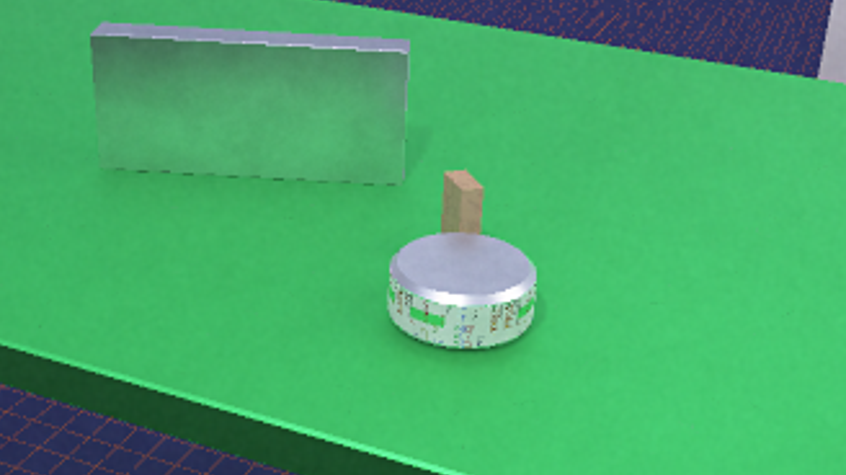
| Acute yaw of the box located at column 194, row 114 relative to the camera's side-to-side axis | 2 degrees |
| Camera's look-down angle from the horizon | 27 degrees |
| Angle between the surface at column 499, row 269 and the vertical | 90 degrees |
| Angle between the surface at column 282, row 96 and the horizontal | 90 degrees |
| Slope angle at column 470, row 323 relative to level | 90 degrees |
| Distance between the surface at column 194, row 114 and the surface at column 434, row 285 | 11 in |
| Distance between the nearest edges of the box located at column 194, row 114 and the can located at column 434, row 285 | 6 in |
